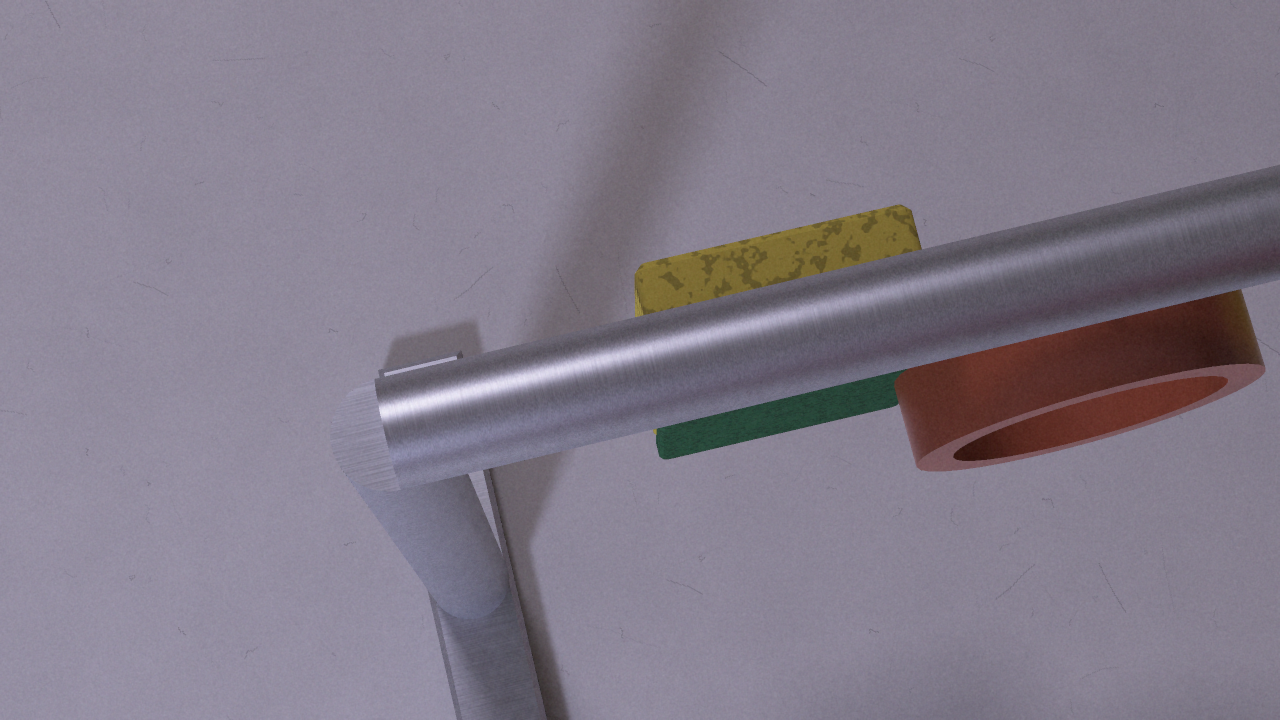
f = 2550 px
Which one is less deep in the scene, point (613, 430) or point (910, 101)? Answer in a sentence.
Between point (613, 430) and point (910, 101), the one that comes first in depth is point (613, 430).

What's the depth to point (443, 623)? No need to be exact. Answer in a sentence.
Point (443, 623) has a depth from the camera of 88cm.

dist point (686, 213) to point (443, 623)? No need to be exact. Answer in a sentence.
The estimated distance from point (443, 623) to point (686, 213) is 17cm.

